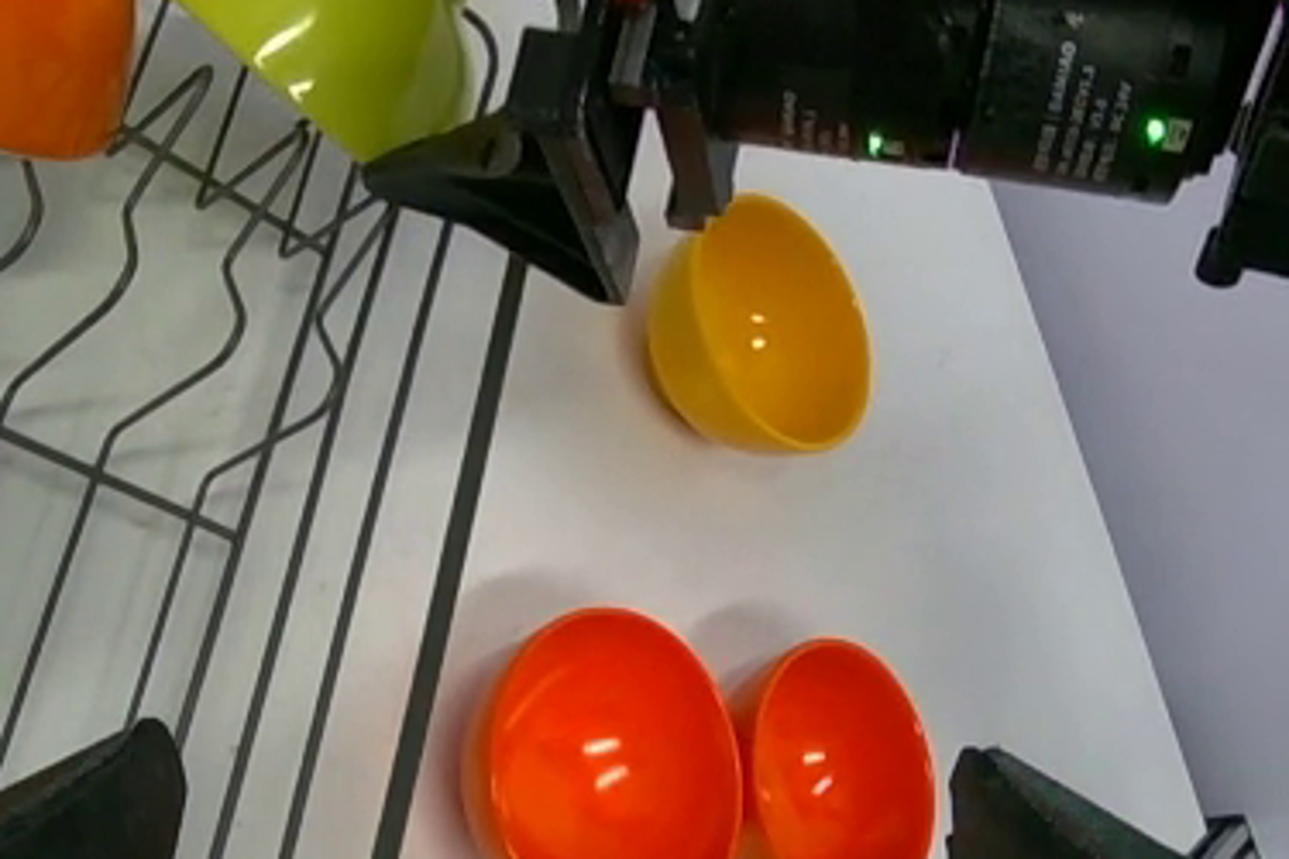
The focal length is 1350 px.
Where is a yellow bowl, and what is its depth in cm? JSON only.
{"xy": [757, 324], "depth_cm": 60.6}
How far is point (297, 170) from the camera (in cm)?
47.3
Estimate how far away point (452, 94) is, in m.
0.38
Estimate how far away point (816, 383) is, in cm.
60.4
